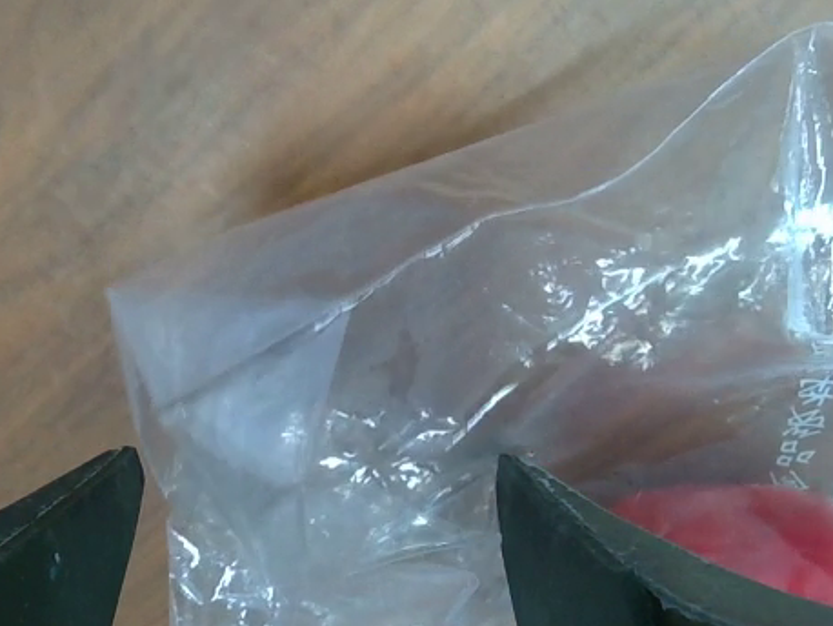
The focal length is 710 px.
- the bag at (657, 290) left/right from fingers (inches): right 2.9
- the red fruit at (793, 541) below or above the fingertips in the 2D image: below
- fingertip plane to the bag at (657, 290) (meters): 0.030
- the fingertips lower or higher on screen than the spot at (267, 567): higher
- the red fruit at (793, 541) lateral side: right
